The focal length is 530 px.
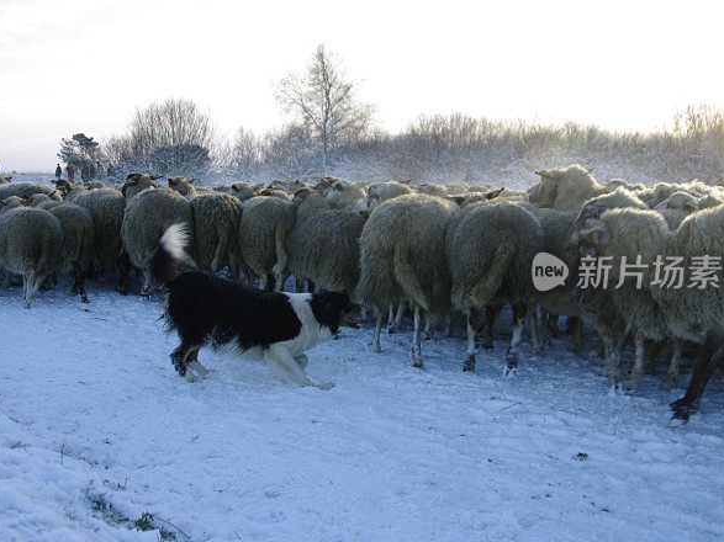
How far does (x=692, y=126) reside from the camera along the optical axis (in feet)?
75.2

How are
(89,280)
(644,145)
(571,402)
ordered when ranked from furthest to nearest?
(644,145), (89,280), (571,402)

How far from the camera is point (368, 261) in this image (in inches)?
275

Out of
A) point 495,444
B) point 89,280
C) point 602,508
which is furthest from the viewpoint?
point 89,280

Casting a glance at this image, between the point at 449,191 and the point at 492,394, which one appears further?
the point at 449,191

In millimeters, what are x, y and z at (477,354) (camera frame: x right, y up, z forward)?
(1569, -1140, 7434)

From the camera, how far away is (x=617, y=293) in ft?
19.6

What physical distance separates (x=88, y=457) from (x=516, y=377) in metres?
4.65

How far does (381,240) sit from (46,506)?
4.79 m

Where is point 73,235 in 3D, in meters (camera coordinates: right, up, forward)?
(-5.34, 0.65, 9.34)

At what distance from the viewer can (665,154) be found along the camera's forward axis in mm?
23203

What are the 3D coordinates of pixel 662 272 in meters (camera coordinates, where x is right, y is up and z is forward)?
(2.91, -0.02, 5.47)

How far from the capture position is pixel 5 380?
5.23 metres

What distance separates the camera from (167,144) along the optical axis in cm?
3404

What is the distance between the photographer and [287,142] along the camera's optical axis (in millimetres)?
39580

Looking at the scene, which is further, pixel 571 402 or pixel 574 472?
pixel 571 402

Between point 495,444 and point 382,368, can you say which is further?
point 382,368

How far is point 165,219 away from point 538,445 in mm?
7171

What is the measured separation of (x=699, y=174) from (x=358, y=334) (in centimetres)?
1906

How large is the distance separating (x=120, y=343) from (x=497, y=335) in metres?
5.64

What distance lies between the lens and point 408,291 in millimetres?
6742

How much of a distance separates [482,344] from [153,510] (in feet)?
18.7

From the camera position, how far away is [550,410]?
5.38m
